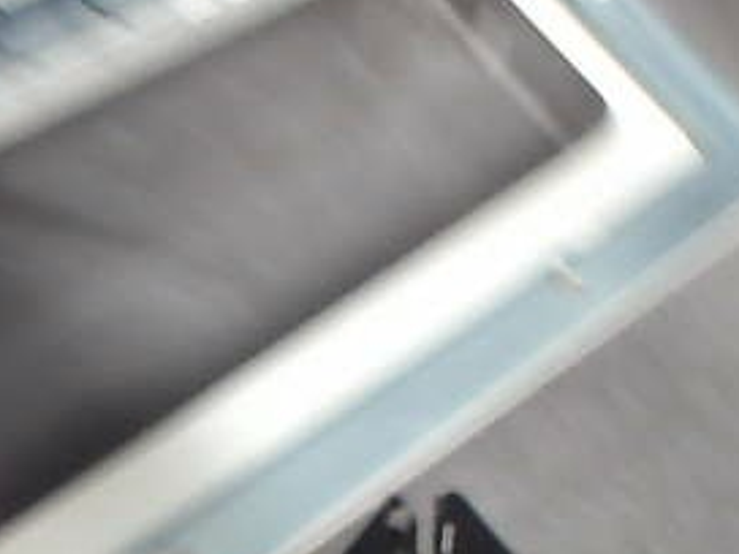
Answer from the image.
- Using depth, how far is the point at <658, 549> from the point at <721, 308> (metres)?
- 0.080 metres
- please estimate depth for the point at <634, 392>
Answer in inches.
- 13.9 inches
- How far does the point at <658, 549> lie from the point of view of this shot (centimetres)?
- 33.4 centimetres
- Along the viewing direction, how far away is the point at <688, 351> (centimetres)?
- 36.3 centimetres
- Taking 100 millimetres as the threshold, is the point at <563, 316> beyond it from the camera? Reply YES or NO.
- YES
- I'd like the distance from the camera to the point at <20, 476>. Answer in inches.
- 12.4 inches
